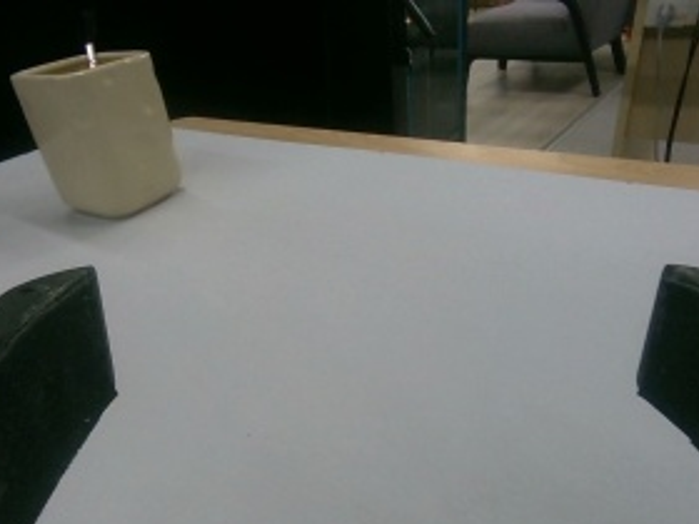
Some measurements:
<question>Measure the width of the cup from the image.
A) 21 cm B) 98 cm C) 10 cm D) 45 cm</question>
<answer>C</answer>
